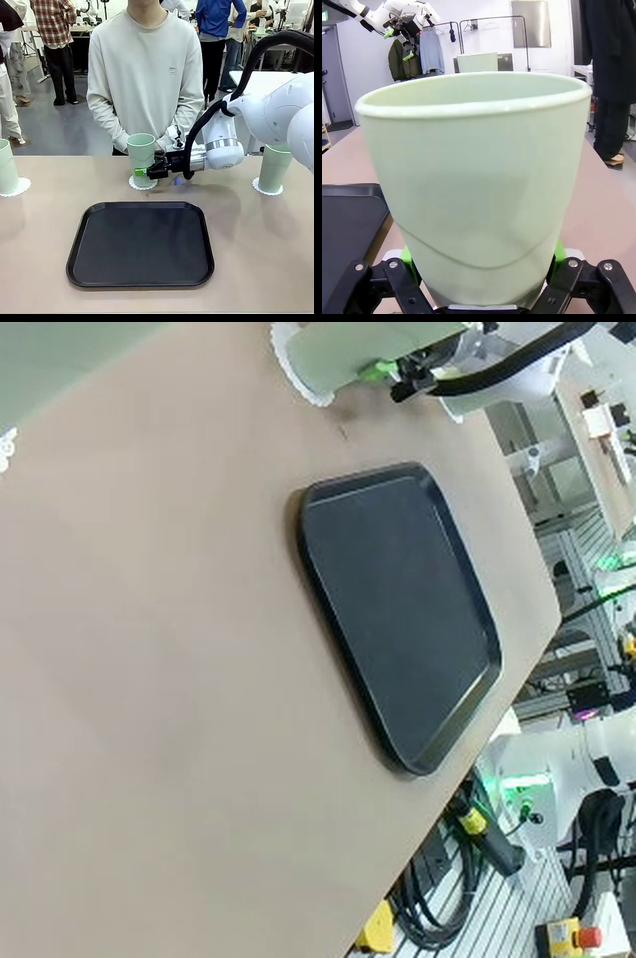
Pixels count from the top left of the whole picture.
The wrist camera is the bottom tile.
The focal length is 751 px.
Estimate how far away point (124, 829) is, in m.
0.370
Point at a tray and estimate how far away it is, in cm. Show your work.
Pixel: (399, 606)
Edge pixels: (349, 476), (460, 735)
Apparent size = sqrt((460 - 349)^2 + (735 - 476)^2) = 282 px
Actual size ≈ 26.5 cm
Distance from the camera = focal length * actual size / apparent size = 751 * 26.5 / 282 = 70.6 cm
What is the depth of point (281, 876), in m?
0.467
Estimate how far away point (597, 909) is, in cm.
133.3
